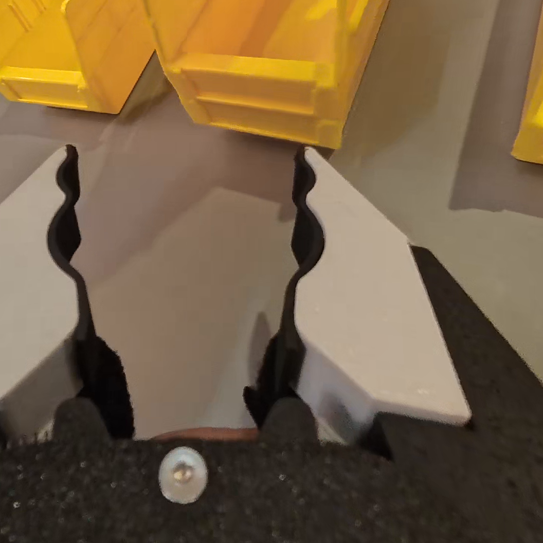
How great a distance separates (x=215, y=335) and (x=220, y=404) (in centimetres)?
3.4

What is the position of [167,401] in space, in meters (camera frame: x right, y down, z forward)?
(-0.057, 0.064, 0.222)

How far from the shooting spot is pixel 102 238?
260mm

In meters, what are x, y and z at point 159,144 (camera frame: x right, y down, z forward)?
(-0.084, -0.094, 0.283)

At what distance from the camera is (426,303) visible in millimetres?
86

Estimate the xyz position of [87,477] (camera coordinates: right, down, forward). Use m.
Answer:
(-0.023, 0.024, 0.052)

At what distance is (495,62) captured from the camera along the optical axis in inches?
10.95

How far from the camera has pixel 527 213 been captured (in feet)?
0.791

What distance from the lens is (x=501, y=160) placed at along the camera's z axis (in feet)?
0.831

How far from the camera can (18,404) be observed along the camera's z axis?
6.1 centimetres

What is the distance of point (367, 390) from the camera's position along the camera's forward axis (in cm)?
7.1

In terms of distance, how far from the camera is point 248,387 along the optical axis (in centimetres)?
22.1

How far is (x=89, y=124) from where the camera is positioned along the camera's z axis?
29.8 centimetres
